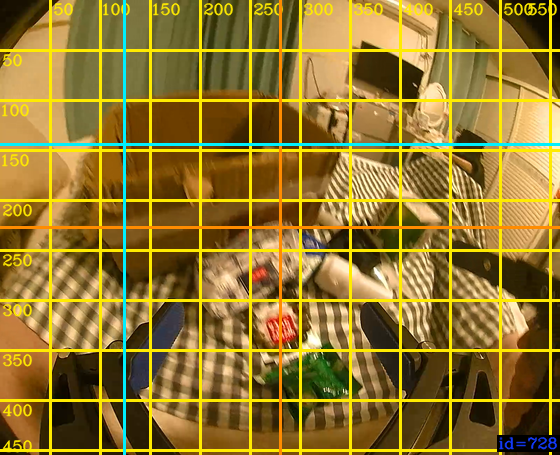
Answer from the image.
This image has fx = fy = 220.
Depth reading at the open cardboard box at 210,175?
15.0 cm

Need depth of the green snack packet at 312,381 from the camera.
14.6 cm

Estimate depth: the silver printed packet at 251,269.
21.0 cm

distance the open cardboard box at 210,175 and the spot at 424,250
38.2 cm

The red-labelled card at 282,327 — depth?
21.0 cm

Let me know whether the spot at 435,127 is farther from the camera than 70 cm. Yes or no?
Yes

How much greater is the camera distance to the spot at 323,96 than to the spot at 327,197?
113.5 cm

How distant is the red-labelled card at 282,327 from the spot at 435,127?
257.2 cm

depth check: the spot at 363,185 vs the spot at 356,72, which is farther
The spot at 356,72

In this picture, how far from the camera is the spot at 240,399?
15.0 cm

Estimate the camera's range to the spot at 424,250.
33.0 cm

